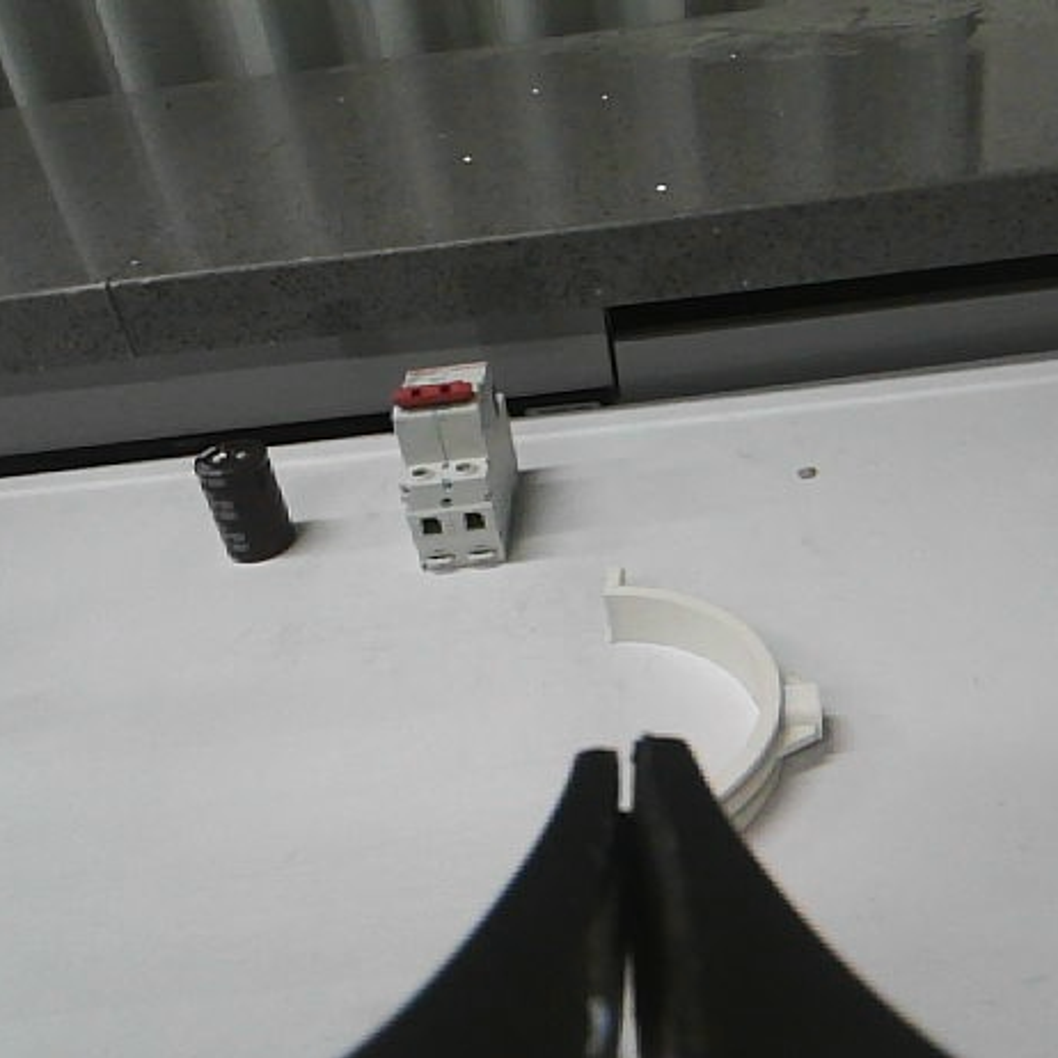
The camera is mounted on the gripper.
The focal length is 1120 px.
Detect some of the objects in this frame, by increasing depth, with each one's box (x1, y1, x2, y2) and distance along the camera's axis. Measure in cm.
- white curved plastic part: [605, 568, 822, 829]; 34.0 cm
- black cylinder: [195, 440, 295, 563]; 47.0 cm

